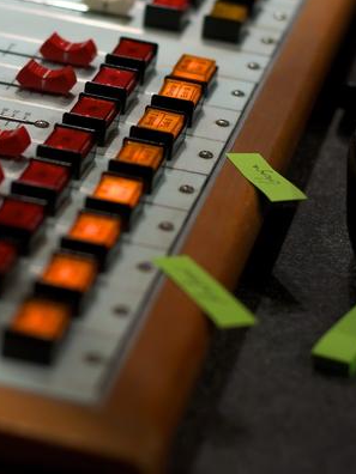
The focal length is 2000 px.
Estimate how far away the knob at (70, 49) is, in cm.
86.2
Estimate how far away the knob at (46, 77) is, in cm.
84.6
